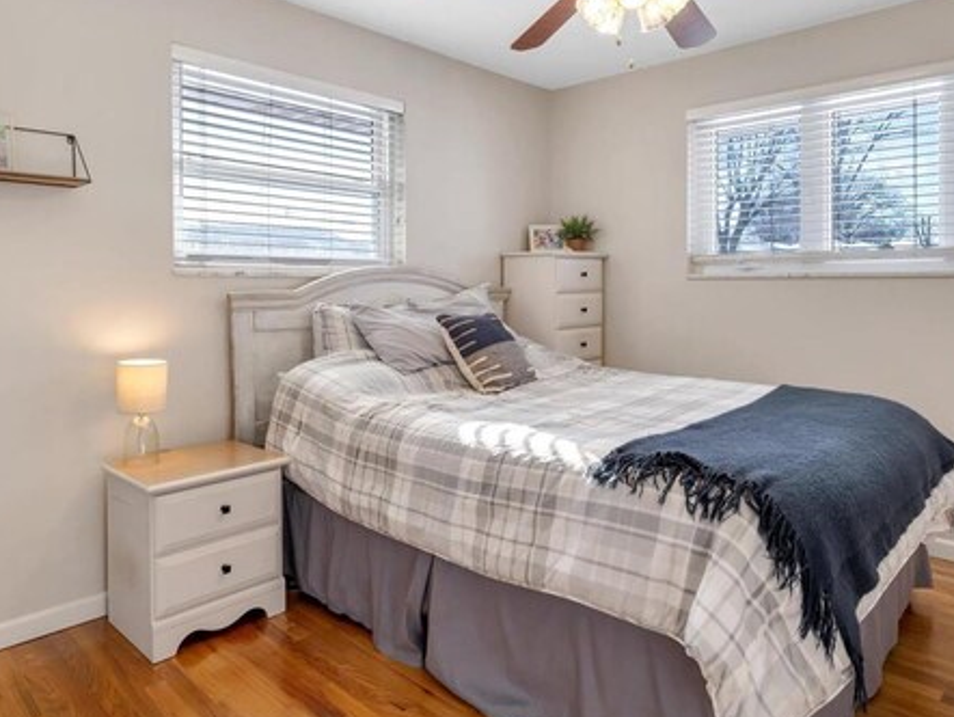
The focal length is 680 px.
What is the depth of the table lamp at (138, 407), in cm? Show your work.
Edge pixels: (141, 357), (141, 457)
Physical size ≈ 36.0 cm
Size in the image = 457 - 357 = 100 px
Depth = focal length × physical size / size in the image = 680 × 36.0 / 100 = 244.8 cm
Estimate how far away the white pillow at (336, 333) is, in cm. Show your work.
Edge pixels: (312, 346), (368, 346)
Physical size ≈ 24.7 cm
Size in the image = 368 - 312 = 56 px
Depth = focal length × physical size / size in the image = 680 × 24.7 / 56 = 299.9 cm
